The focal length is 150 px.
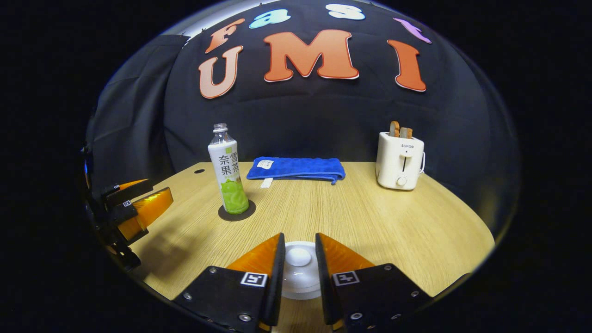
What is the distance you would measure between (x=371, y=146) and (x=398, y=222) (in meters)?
0.429

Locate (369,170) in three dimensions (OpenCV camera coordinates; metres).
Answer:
(0.295, 0.000, 0.553)

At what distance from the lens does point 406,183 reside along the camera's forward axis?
0.348m

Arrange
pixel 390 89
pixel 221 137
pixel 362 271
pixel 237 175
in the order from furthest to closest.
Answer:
pixel 390 89
pixel 237 175
pixel 221 137
pixel 362 271

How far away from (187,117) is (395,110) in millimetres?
1007

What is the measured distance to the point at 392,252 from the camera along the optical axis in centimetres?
16.8

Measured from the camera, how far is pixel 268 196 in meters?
0.391

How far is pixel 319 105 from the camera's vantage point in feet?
1.755

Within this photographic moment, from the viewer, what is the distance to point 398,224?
9.27 inches

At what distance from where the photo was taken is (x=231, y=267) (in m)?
0.072

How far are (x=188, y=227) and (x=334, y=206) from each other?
1.121ft

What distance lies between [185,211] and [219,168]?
20.2cm

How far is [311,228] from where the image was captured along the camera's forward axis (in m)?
0.261

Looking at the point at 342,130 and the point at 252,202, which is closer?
the point at 252,202

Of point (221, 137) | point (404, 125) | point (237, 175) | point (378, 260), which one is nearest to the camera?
point (378, 260)

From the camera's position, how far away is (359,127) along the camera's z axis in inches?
21.58

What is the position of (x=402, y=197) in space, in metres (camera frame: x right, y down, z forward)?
(0.297, 0.085, 0.334)

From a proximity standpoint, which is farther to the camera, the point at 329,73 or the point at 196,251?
the point at 329,73

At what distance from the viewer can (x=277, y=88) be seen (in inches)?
20.51

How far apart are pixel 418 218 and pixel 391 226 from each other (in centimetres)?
8.2

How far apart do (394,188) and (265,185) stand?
0.409 meters

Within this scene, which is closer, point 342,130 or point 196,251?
point 196,251

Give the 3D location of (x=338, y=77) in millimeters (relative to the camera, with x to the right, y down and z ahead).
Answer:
(164, -413, 455)
